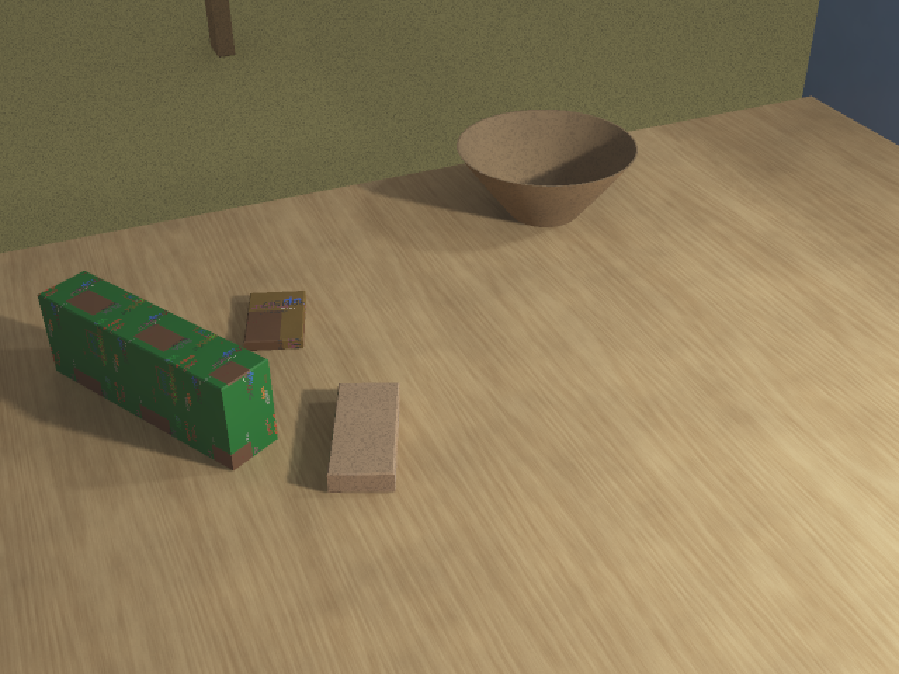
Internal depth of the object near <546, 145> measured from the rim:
0.05 metres
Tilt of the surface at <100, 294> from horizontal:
0°
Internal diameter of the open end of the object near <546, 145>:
0.13 metres
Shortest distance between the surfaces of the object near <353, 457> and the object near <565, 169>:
0.19 metres
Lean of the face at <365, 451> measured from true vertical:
90°
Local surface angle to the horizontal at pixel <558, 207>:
53°
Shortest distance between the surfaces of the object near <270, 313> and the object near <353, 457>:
0.06 metres
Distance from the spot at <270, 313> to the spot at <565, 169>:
0.28 metres
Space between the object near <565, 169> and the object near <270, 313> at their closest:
0.15 metres
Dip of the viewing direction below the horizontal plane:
34°
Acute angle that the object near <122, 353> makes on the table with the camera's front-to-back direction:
52°
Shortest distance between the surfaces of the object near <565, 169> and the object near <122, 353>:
0.25 metres
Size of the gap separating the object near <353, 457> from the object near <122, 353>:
0.03 metres
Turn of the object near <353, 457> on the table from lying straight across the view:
90°
